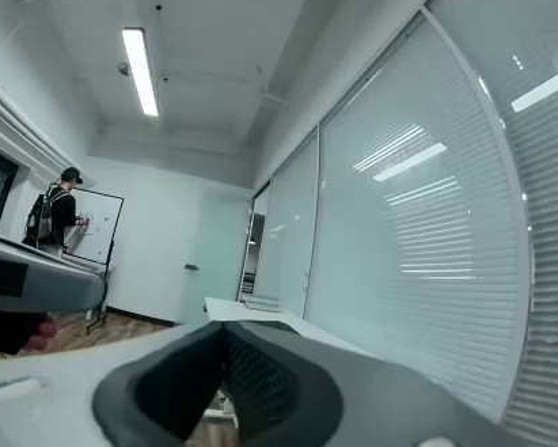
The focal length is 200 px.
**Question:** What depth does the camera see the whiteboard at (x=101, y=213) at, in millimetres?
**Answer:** 2016 mm

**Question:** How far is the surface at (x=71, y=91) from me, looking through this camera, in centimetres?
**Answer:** 168.7 cm

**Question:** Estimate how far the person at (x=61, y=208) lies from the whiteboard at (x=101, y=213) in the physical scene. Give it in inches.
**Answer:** 25.3 in

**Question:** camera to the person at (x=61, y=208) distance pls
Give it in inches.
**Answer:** 54.1 in

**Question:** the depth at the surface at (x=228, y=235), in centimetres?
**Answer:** 331.9 cm

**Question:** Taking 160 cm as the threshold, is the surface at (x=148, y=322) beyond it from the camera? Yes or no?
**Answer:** yes

